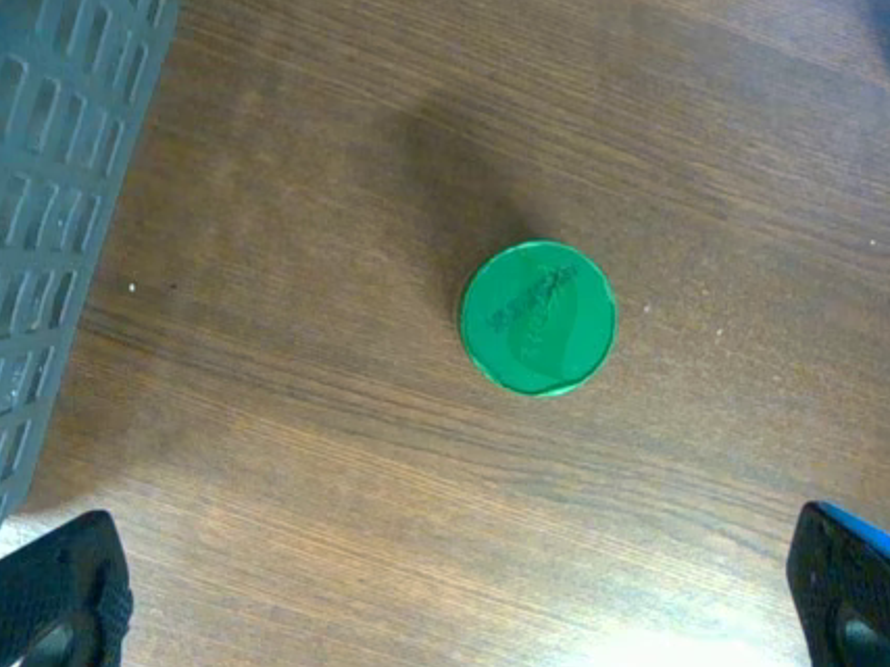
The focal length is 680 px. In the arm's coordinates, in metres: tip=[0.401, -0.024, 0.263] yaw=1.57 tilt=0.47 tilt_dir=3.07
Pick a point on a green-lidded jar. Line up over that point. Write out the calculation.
Green-lidded jar: at (536, 303)
Spot straight below the gripper: (441, 374)
Gap right in the image ≈ 0.039 m
Gap up in the image ≈ 0.038 m
Image right, in the arm's axes = (cos(yaw), sin(yaw)) = (cos(1.57), sin(1.57)) = (0.001, 1.000)
Image up, in the arm's axes = (-sin(yaw), cos(yaw)) = (-1.000, 0.001)
Move = gap right × image right + gap up × image up = 0.039 × (0.001, 1.000) + 0.038 × (-1.000, 0.001) = (-0.038, 0.039) m
Target = tip + move = (0.401, -0.024) + (-0.038, 0.039) = (0.363, 0.015) m
Distance to move = √((-0.038)² + 0.039²) = 0.054 m
Lined up before moving (within 0.02 m)? 0.054 ≥ 0.02, so no
